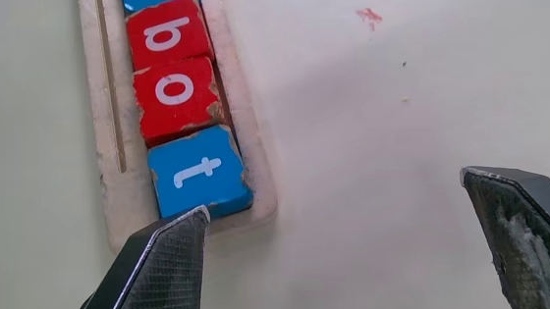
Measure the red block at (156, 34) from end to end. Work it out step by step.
Actual size ≈ 3.0 cm
Edges: (128, 40), (205, 26)
Size in the image = √((205 - 128)² + (40 - 26)²) = 78 px
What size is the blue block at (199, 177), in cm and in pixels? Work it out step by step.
Actual size ≈ 3.1 cm
Edges: (156, 192), (241, 163)
Size in the image = √((241 - 156)² + (192 - 163)²) = 90 px
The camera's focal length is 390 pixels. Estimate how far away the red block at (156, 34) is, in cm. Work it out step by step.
Depth = focal length × actual size / size in the image = 390 × 3.0 / 78 = 15.0 cm
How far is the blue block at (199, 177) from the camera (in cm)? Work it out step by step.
Depth = focal length × actual size / size in the image = 390 × 3.1 / 90 = 13.4 cm
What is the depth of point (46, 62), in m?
0.157
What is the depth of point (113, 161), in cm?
13.6
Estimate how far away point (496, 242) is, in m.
0.087
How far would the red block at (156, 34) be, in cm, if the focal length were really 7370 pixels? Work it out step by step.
Depth = focal length × actual size / size in the image = 7370 × 3.0 / 78 = 283.5 cm
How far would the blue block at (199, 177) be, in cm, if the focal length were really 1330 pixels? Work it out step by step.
Depth = focal length × actual size / size in the image = 1330 × 3.1 / 90 = 45.8 cm
